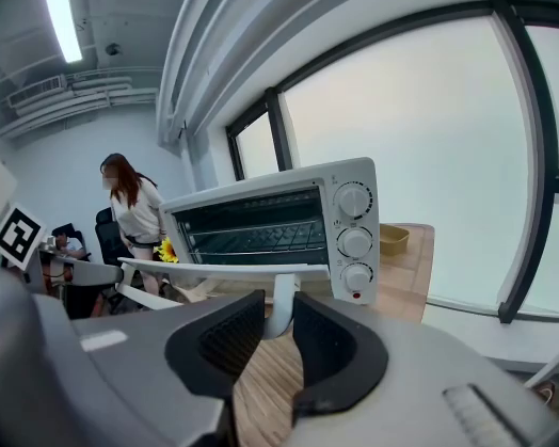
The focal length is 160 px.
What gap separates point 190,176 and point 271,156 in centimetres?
144.0

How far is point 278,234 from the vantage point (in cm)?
29.0

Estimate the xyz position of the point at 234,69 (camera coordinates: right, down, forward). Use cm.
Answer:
(-38.3, -125.8, 96.8)

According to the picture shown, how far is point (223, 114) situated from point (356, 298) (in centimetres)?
186.0

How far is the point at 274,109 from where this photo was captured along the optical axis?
1.134 m

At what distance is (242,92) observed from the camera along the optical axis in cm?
106.9

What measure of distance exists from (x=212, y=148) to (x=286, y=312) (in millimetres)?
2068

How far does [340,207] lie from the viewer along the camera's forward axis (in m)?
0.212

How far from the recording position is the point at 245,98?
1.197 metres

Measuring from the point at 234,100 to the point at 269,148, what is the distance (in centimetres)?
55.9

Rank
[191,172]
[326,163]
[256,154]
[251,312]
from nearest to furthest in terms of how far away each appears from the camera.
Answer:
[251,312] → [326,163] → [256,154] → [191,172]

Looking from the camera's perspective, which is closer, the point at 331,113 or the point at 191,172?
the point at 331,113

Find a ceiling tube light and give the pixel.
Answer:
(63, 11)

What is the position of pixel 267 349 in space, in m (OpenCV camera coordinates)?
(-0.021, 0.215, 0.238)

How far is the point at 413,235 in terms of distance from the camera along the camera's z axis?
0.461m

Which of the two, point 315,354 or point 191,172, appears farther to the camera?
point 191,172

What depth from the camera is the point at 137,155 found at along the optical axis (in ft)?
6.078

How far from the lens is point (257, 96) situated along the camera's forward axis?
1207 mm
